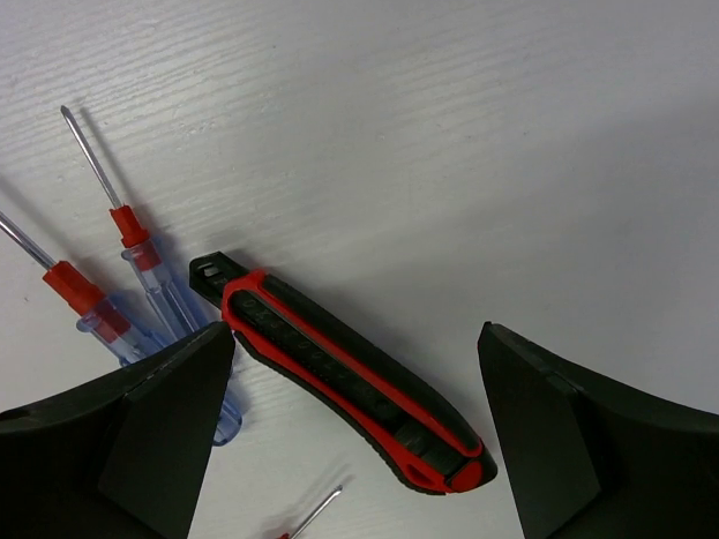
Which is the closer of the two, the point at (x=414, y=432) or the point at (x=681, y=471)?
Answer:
point at (x=681, y=471)
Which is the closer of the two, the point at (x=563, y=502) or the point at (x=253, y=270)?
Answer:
point at (x=563, y=502)
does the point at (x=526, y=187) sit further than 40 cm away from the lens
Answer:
No.
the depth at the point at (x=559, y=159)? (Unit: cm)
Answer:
17.6
